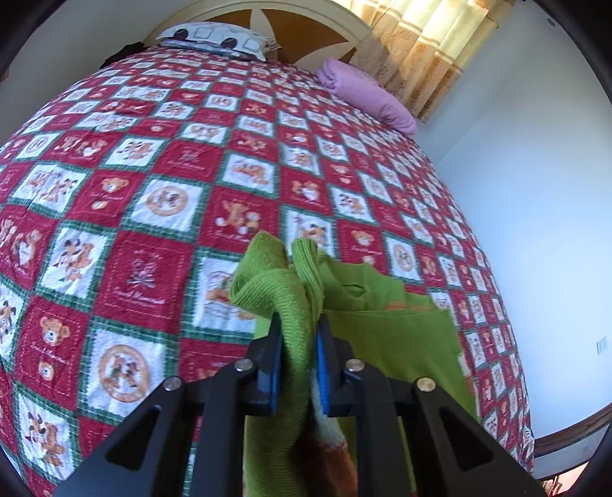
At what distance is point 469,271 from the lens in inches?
20.41

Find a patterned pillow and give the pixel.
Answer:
(218, 38)

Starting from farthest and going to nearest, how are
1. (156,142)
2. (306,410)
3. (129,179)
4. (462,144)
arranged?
(462,144) → (156,142) → (129,179) → (306,410)

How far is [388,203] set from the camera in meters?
0.475

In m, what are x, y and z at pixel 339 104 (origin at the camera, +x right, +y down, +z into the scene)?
(0.173, -0.663, 0.828)

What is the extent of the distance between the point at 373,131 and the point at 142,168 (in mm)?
851

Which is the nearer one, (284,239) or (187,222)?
(187,222)

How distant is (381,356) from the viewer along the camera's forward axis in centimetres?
23.8

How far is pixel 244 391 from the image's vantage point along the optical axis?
0.220 feet

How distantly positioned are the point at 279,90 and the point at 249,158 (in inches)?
20.56

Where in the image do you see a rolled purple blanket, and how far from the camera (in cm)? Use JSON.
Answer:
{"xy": [367, 96], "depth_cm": 88.0}

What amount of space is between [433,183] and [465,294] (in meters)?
0.528

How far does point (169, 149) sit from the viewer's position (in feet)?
0.931

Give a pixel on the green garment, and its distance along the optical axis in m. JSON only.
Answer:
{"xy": [393, 317], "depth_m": 0.270}

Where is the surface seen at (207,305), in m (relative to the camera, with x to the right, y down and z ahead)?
(-0.086, 0.042, 0.206)

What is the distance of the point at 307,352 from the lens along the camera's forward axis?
3.71 inches

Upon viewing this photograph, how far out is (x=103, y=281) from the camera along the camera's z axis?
0.550 ft

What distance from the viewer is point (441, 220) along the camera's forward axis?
0.608 m

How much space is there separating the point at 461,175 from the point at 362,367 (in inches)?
86.18

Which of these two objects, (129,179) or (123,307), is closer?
(123,307)
